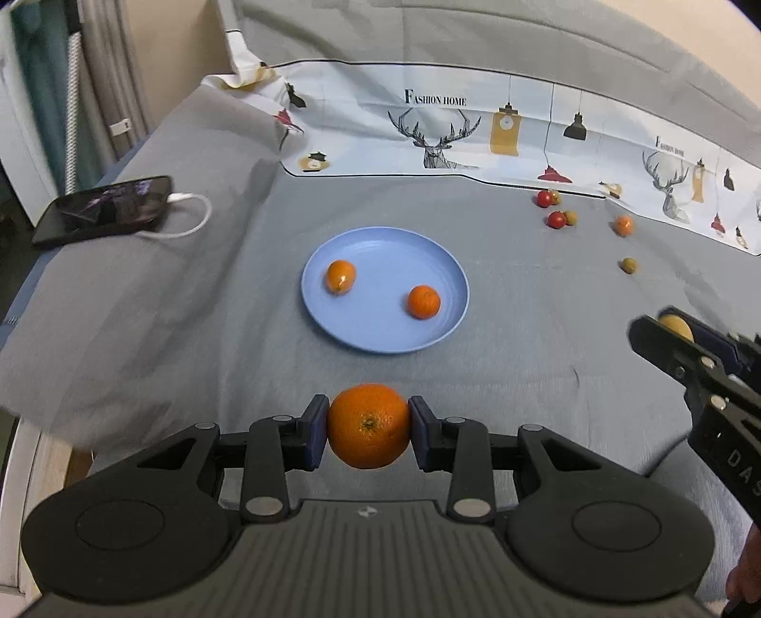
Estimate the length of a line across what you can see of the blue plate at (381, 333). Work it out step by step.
Physical size: about 19.5 cm
Opposite edges: (301, 290), (469, 290)
Apparent size = 469 - 301 = 168 px
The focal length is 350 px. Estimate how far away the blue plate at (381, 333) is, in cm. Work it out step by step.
Distance = focal length * physical size / apparent size = 350 * 19.5 / 168 = 40.6 cm
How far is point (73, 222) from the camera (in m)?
0.240
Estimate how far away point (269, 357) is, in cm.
36.0
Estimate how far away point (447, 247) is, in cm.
48.0
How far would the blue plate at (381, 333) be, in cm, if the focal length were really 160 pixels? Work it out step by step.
Distance = focal length * physical size / apparent size = 160 * 19.5 / 168 = 18.6 cm
